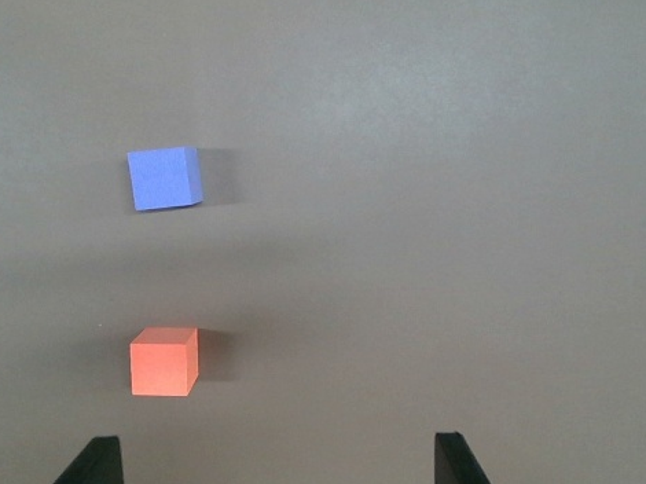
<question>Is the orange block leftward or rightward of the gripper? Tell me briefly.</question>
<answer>Easy: left.</answer>
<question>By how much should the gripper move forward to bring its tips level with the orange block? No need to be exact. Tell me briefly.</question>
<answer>Approx. 0.41m.</answer>
